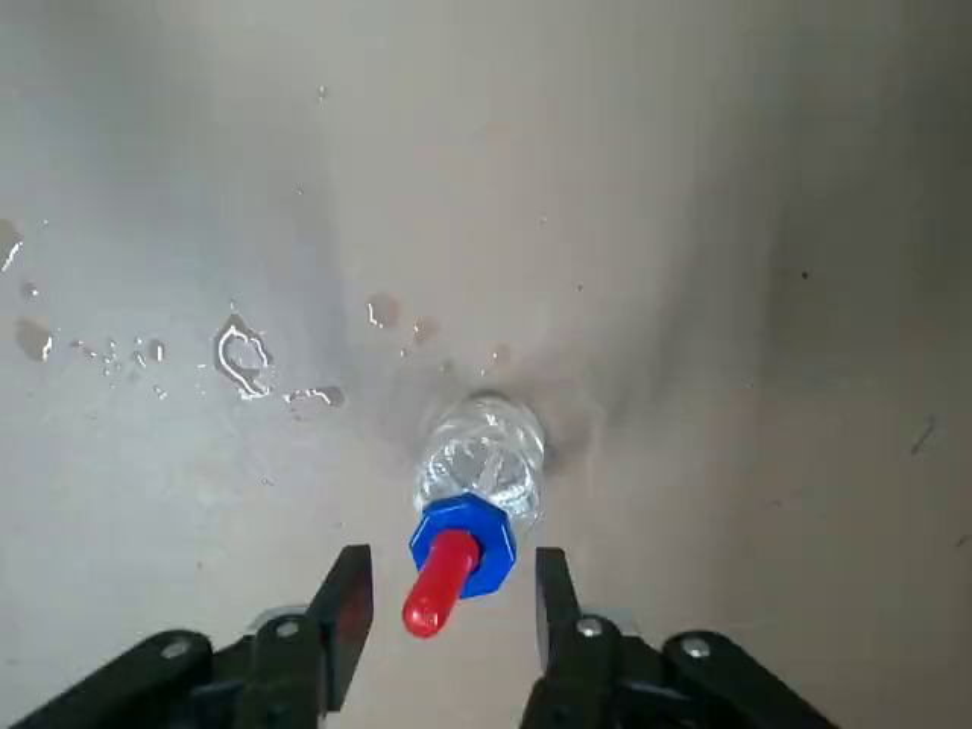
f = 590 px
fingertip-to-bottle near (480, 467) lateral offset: right 0.005m
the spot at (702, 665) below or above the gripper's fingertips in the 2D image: below
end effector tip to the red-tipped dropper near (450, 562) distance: 0.024m
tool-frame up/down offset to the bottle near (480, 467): up 0.007m
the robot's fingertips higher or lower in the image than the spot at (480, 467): lower
